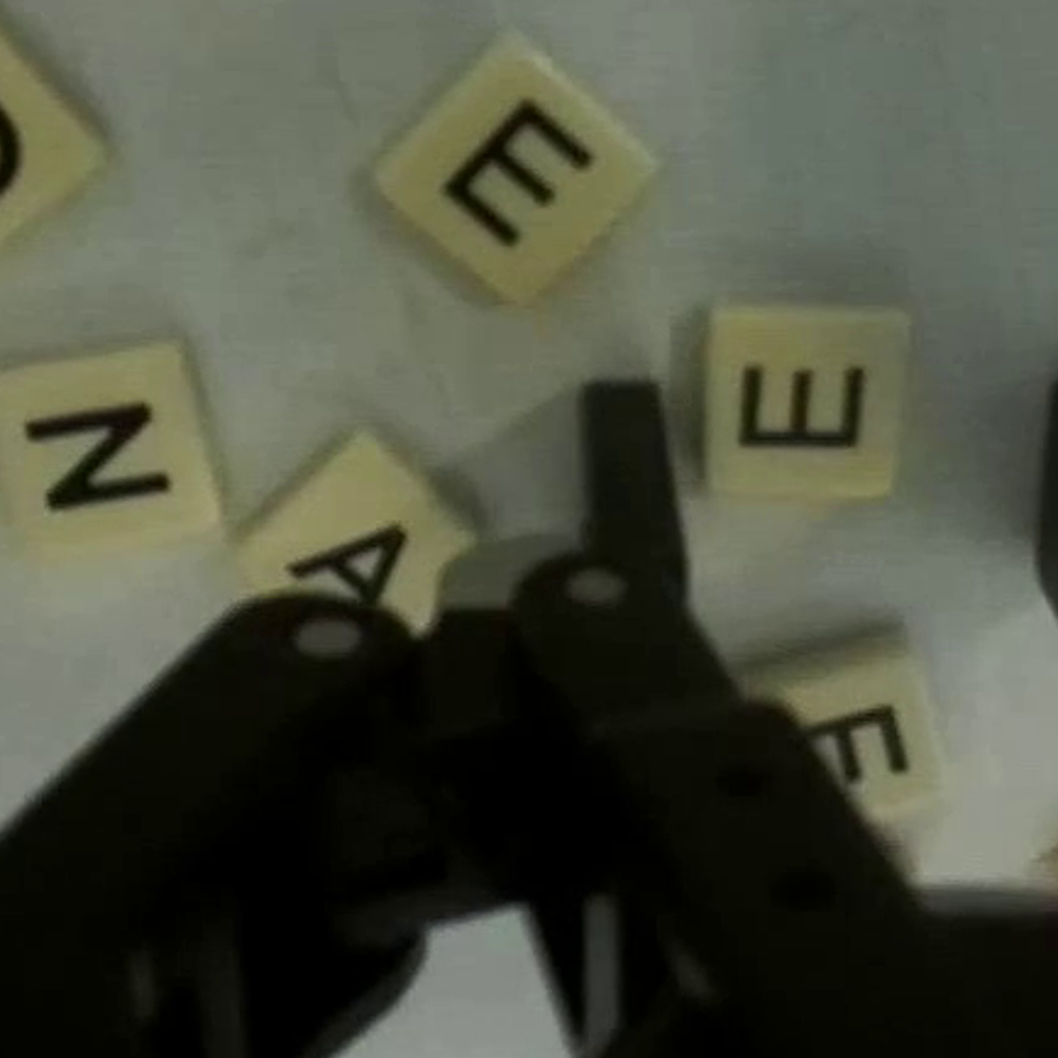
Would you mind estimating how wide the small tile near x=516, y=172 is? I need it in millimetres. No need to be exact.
19 millimetres wide.

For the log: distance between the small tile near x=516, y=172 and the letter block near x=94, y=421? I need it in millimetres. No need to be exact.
About 45 millimetres, straight-line.

